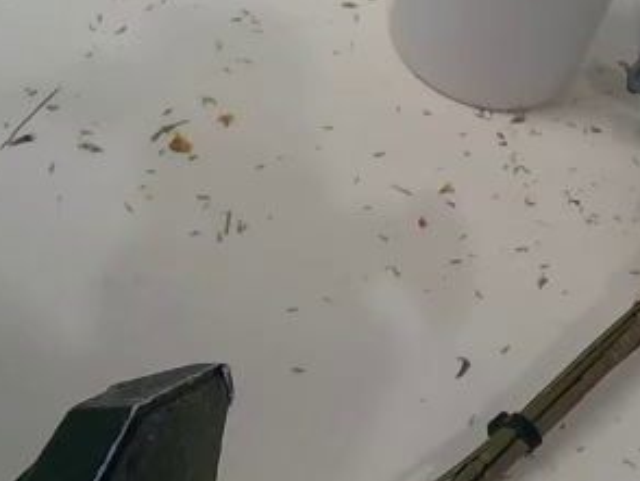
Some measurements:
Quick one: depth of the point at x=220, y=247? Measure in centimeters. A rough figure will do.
27
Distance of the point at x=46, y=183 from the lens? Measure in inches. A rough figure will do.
11
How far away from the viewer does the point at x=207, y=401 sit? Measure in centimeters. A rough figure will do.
10
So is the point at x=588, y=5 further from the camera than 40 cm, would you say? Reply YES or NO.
NO
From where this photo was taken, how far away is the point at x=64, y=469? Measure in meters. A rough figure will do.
0.07
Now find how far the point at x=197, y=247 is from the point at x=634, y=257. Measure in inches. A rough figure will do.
6
